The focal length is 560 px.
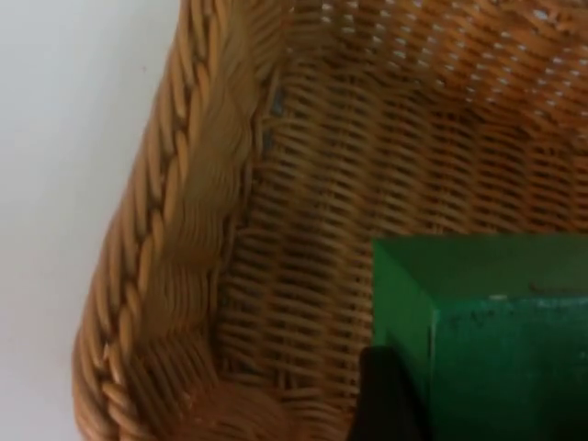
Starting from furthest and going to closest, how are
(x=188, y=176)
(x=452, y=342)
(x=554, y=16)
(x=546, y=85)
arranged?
1. (x=546, y=85)
2. (x=554, y=16)
3. (x=188, y=176)
4. (x=452, y=342)

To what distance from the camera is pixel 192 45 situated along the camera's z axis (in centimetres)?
16.7

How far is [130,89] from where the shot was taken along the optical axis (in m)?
0.23

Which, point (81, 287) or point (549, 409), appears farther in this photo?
point (81, 287)

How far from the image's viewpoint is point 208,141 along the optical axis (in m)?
0.17

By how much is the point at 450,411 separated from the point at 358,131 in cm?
15.7

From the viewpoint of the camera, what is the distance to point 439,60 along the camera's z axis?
0.23 metres

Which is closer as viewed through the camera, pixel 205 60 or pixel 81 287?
pixel 205 60

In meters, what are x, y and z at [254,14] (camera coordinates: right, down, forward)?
(-0.015, -0.074, 0.193)

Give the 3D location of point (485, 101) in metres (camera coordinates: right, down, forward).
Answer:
(0.079, -0.054, 0.239)

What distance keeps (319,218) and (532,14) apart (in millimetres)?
107

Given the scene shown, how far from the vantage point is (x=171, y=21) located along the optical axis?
0.774 ft

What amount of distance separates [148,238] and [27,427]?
92mm

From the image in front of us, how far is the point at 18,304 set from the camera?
20.1 centimetres

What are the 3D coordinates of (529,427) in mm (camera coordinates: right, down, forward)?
(38, 32, 92)

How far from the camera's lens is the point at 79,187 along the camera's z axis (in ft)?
0.70

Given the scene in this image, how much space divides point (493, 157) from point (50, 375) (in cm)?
19.4

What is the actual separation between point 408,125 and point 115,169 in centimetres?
12.0

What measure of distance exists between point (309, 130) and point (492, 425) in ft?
0.51

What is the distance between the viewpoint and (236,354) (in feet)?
0.65

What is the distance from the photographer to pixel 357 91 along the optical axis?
23.3 centimetres

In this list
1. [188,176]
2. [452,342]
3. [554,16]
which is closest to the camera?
[452,342]

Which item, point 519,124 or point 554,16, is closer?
point 554,16
